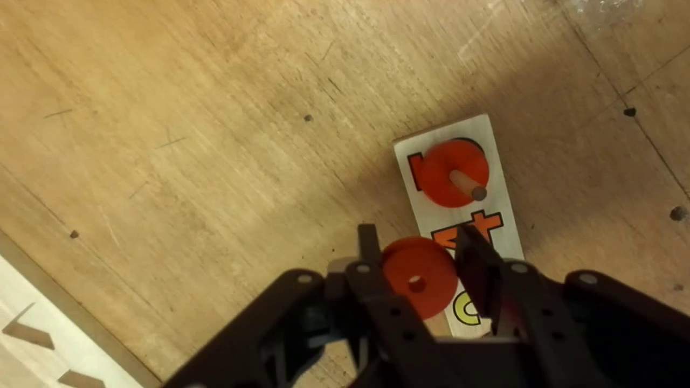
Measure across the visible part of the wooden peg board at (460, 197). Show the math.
Real size ≈ 5.6 cm
Endpoints: (413, 210), (506, 186)
Size in pixels = √((506 − 413)² + (210 − 186)²) = 96 px
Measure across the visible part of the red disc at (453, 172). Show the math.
Real size ≈ 3.8 cm
Endpoints: (429, 197), (479, 147)
Size in pixels = √((479 − 429)² + (197 − 147)²) = 71 px
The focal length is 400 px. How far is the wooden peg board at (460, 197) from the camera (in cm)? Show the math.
Distance from the camera = focal length × real size ÷ size in pixels = 400 × 5.6 ÷ 96 = 23.3 cm
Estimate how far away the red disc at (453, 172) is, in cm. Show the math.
Distance from the camera = focal length × real size ÷ size in pixels = 400 × 3.8 ÷ 71 = 21.4 cm
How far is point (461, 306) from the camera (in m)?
0.248
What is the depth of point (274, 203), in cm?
24.2
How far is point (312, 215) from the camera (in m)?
0.243
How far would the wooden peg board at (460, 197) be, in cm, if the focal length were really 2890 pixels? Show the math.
Distance from the camera = focal length × real size ÷ size in pixels = 2890 × 5.6 ÷ 96 = 168.6 cm
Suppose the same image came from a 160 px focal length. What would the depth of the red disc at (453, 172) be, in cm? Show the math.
Distance from the camera = focal length × real size ÷ size in pixels = 160 × 3.8 ÷ 71 = 8.6 cm
